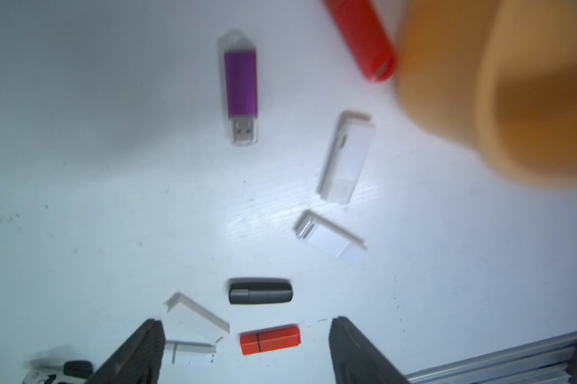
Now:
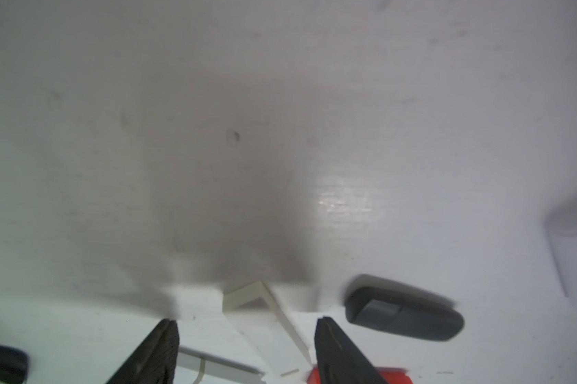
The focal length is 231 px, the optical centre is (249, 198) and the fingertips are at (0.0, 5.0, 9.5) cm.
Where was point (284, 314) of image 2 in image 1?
[202, 308]
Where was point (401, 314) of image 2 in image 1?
[251, 293]
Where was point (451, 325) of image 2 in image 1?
[286, 292]
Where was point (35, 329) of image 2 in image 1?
[90, 347]
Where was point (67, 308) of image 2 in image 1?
[101, 331]
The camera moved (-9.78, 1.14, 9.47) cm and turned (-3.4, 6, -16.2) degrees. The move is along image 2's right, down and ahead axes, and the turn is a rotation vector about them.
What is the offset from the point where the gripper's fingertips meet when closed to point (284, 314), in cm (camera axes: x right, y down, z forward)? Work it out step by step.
In image 1: (202, 308)
Lens distortion: small
Corrected for the turn = (202, 308) rotated by (3.4, -6, 16.2) degrees = (150, 274)
Parallax in x = 150 − 284 = -134 px
Pixels from centre = 150 − 249 = -99 px
Depth = (focal length × move right − pixels from centre × move ahead) ÷ parallax = (231 × (-9.78) − (-99) × 9.47) ÷ (-134) = (-2259.18 − (-937.53)) ÷ (-134) = -1321.65 ÷ (-134) = 9.9 cm
Right of the camera ≈ 1.5 cm
Down from the camera ≈ 4.6 cm
From the fingertips = (right, down, depth) − fingertips = (1.5, 4.6, 9.9) − (0.0, 5.0, 9.5) = (1.5, -0.4, 0.4) cm
Between the fingers? yes
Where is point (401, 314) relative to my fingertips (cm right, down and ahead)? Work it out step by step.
In image 1: (251, 293)
Lens distortion: small
Corrected for the turn = (251, 293) rotated by (3.4, -6, 16.2) degrees = (203, 272)
Parallax in x = 203 − 401 = -198 px
Pixels from centre = 203 − 249 = -46 px
Depth = (focal length × move right − pixels from centre × move ahead) ÷ parallax = (231 × (-9.78) − (-46) × 9.47) ÷ (-198) = (-2259.18 − (-435.62)) ÷ (-198) = -1823.56 ÷ (-198) = 9.2 cm
Right of the camera ≈ 6.0 cm
Down from the camera ≈ 4.3 cm
From the fingertips = (right, down, depth) − fingertips = (6.0, 4.3, 9.2) − (0.0, 5.0, 9.5) = (6.0, -0.7, -0.3) cm
Between the fingers? no
